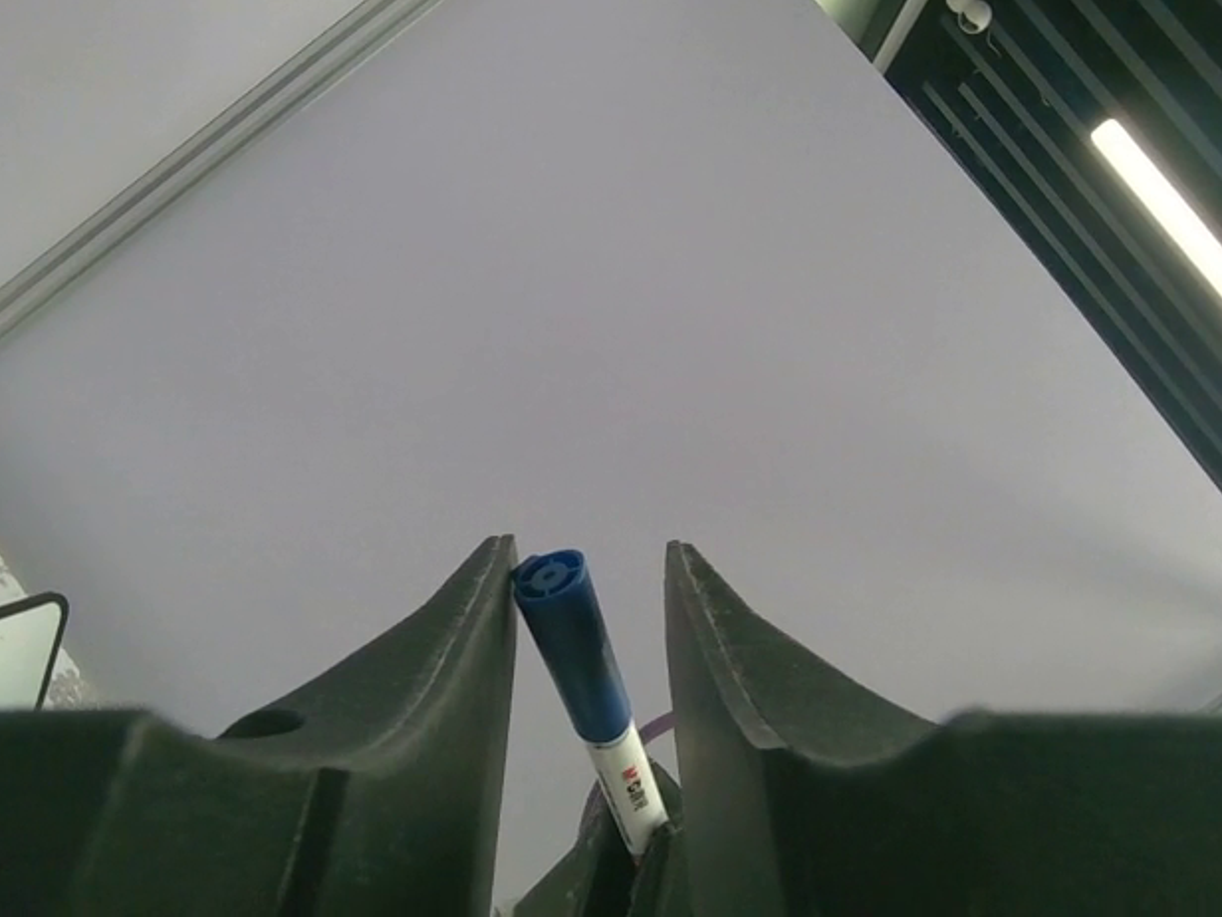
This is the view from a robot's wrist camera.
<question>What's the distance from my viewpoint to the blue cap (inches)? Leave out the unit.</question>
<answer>5.1</answer>
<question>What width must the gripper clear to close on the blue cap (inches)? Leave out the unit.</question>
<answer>0.4</answer>
